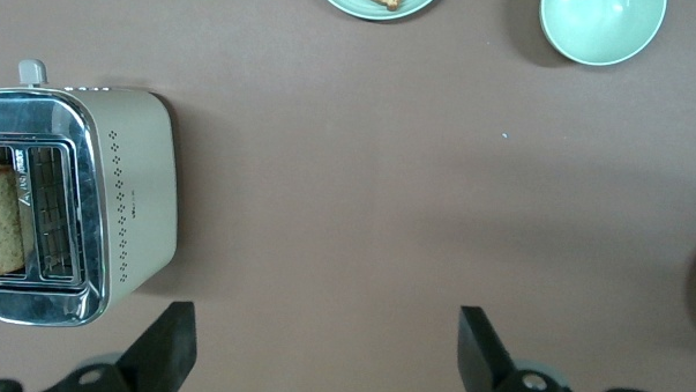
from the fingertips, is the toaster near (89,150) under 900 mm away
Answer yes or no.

Yes.

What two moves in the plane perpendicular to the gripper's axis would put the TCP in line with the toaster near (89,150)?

Left 258 mm / up 47 mm.

